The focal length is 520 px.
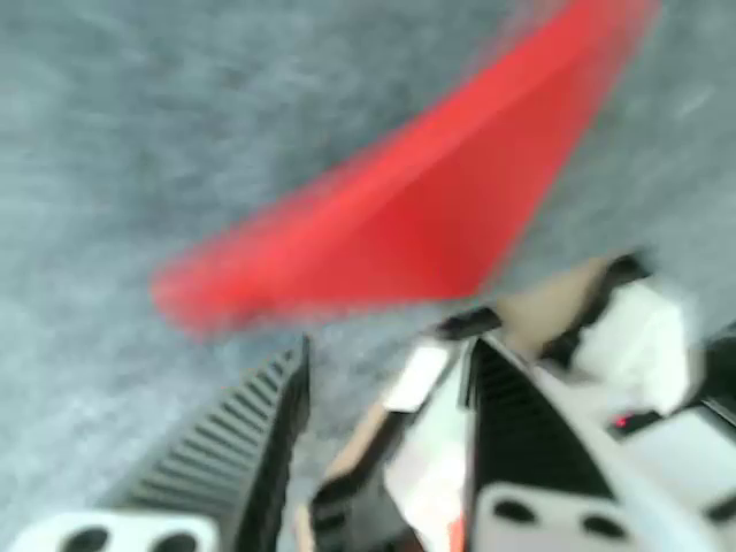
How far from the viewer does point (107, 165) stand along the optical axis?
7.3 centimetres

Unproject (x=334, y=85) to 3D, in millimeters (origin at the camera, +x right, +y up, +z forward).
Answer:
(-3, 28, 80)

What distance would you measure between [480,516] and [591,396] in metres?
0.116

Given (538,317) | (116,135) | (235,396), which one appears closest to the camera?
(116,135)

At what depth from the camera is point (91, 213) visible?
7.6 centimetres

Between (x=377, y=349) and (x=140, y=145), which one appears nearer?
(x=140, y=145)

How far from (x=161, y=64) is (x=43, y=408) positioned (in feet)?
0.208

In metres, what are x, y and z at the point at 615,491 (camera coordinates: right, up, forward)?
(0.037, -0.031, 0.075)

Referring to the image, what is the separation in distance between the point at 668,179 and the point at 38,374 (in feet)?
0.496

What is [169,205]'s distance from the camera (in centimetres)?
8.0

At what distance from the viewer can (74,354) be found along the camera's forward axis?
0.290 feet

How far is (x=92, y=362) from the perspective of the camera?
9.1 centimetres

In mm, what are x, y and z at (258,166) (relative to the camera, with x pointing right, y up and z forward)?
(-16, 17, 83)

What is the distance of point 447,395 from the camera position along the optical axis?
0.151 metres

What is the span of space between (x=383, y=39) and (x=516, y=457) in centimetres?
6.8

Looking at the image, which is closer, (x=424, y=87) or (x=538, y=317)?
(x=424, y=87)

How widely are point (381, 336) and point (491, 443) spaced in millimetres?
42

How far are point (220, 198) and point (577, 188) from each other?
85 mm

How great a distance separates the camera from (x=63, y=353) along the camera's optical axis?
0.087m

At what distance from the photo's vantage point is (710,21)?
11.0cm

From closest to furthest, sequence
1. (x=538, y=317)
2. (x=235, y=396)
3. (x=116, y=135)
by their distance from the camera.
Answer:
(x=116, y=135), (x=235, y=396), (x=538, y=317)

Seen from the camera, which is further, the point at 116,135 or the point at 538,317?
the point at 538,317

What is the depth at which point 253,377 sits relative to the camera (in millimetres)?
103
